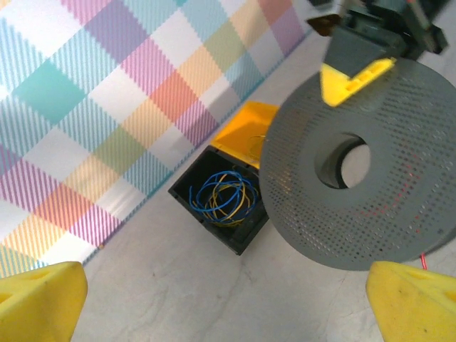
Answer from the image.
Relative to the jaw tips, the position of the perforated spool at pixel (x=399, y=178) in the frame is higher.
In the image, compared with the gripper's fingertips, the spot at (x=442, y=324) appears lower.
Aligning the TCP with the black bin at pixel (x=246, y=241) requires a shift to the right.
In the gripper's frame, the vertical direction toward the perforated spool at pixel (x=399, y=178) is down.
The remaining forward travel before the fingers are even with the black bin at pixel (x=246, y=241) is 0.270 m.
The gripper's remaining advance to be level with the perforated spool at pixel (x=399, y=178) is 0.131 m.
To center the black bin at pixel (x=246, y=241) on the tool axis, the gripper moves 0.034 m to the right and 0.210 m down.
